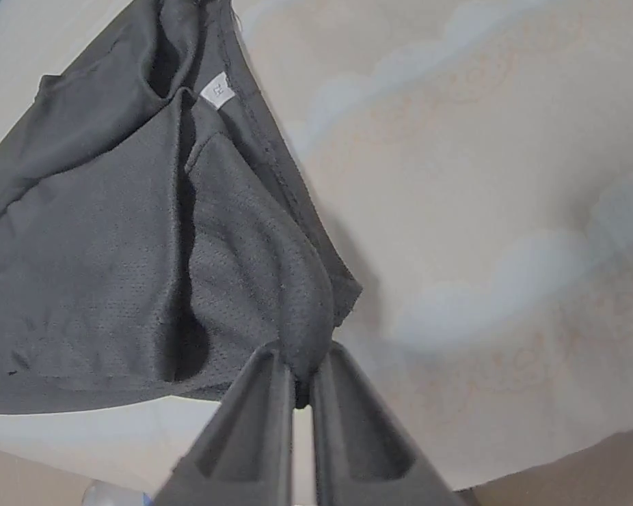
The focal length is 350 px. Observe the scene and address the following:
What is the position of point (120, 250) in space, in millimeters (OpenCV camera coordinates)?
(-75, 2, 126)

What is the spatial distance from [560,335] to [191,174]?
0.123 m

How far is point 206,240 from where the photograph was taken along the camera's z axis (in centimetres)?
11.5

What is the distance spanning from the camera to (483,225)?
0.285 feet

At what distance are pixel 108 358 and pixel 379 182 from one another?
11.3cm

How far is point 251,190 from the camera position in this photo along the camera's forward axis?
0.105 m

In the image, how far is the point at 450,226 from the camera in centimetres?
9.1

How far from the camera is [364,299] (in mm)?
97

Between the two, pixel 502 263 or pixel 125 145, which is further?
pixel 125 145

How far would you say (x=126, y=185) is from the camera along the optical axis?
0.134m

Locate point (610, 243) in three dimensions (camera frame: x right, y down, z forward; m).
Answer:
(0.070, 0.002, 0.073)

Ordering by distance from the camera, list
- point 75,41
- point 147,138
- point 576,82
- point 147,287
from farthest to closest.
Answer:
point 75,41 > point 147,138 > point 147,287 > point 576,82

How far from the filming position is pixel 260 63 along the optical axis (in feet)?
0.434

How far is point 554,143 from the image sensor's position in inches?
3.19

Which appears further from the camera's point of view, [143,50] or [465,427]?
[143,50]

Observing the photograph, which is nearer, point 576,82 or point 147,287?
point 576,82

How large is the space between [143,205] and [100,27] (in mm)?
226

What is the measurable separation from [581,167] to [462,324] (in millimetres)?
50

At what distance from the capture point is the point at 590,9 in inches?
3.09

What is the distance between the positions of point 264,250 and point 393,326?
0.131ft

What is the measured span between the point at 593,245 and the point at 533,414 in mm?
42

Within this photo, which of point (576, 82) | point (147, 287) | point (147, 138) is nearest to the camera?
point (576, 82)

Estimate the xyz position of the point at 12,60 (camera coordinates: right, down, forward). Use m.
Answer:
(-0.452, -0.256, 0.358)
